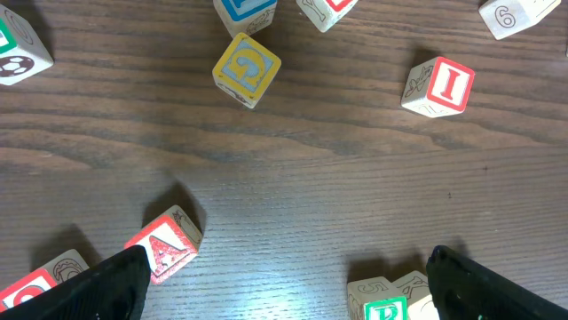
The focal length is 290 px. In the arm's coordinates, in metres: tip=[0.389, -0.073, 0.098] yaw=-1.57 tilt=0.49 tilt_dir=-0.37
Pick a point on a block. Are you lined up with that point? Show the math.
Block: at (247, 67)
Where the gripper would land: (255, 208)
Offset right in the image ≈ -0.009 m
Offset up in the image ≈ 0.087 m
Image right, in the arm's axes = (cos(yaw), sin(yaw)) = (cos(-1.57), sin(-1.57)) = (0.001, -1.000)
Image up, in the arm's axes = (-sin(yaw), cos(yaw)) = (1.000, 0.001)
Move = offset right * image right + offset up * image up = -0.009 * (0.001, -1.000) + 0.087 * (1.000, 0.001) = (0.087, 0.009) m
Goal = tip + move = (0.389, -0.073) + (0.087, 0.009) = (0.476, -0.064) m
Distance to move = sqrt(0.087^2 + 0.009^2) = 0.087 m
Lined up (within 0.02 m)? 0.087 >= 0.02, so no
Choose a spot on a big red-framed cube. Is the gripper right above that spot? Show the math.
Big red-framed cube: at (324, 16)
Where the gripper would land: (255, 208)
Offset right in the image ≈ 0.041 m
Offset up in the image ≈ 0.126 m
Image right, in the arm's axes = (cos(yaw), sin(yaw)) = (cos(-1.57), sin(-1.57)) = (0.001, -1.000)
Image up, in the arm's axes = (-sin(yaw), cos(yaw)) = (1.000, 0.001)
Move = offset right * image right + offset up * image up = 0.041 * (0.001, -1.000) + 0.126 * (1.000, 0.001) = (0.126, -0.041) m
Goal = tip + move = (0.389, -0.073) + (0.126, -0.041) = (0.515, -0.114) m
Distance to move = sqrt(0.126^2 + (-0.041)^2) = 0.133 m
Lined up (within 0.02 m)? 0.133 >= 0.02, so no
